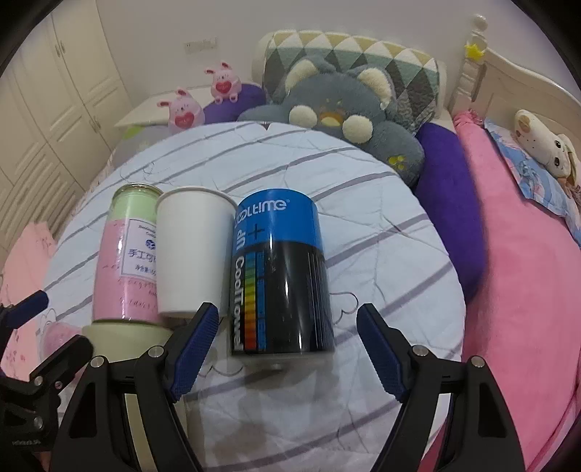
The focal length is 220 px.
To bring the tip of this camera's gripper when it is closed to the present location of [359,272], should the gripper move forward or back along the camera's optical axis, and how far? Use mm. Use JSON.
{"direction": "forward", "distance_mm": 50}

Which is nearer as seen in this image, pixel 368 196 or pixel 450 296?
pixel 450 296

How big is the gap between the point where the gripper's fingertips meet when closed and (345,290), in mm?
63

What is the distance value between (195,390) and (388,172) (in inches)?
11.77

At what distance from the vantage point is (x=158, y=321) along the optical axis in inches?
5.35

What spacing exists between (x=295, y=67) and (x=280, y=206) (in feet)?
2.454

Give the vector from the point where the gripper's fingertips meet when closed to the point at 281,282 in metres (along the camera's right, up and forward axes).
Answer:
(-0.003, 0.019, -0.010)

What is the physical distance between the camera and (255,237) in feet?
0.440

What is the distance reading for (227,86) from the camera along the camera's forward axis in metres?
0.610

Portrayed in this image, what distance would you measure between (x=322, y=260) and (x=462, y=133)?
86.2 cm

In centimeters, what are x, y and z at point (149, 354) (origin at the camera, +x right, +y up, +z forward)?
(-5.2, -4.0, 6.7)

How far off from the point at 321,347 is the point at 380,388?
0.076 m

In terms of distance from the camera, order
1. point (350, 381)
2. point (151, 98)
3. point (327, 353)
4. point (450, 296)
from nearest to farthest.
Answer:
point (327, 353) → point (350, 381) → point (450, 296) → point (151, 98)

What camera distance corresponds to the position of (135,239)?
150 mm

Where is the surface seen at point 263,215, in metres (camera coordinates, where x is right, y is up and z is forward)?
(-0.015, 0.021, 0.140)

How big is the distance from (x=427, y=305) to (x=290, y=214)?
13.7 centimetres

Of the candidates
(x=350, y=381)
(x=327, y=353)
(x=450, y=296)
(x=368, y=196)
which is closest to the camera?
(x=327, y=353)

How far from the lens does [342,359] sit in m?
0.147

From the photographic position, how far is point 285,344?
0.341ft

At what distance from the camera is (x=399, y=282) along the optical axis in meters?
0.171

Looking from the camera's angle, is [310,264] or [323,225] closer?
[310,264]

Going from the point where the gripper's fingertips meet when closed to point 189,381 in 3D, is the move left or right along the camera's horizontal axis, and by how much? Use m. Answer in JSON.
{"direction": "left", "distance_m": 0.039}

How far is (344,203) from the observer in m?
0.214

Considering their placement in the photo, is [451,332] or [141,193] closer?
[451,332]

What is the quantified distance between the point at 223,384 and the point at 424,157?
66.0 centimetres

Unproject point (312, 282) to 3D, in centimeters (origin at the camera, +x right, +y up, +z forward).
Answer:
(1.5, -1.9, 12.4)

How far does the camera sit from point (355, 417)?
0.123 meters
